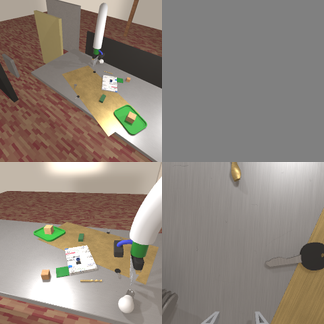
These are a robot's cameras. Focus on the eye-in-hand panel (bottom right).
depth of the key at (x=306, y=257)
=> 141 mm
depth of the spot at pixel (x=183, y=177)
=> 148 mm
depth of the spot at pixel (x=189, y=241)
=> 150 mm
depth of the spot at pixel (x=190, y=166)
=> 147 mm
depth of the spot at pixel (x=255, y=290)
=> 149 mm
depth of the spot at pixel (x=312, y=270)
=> 145 mm
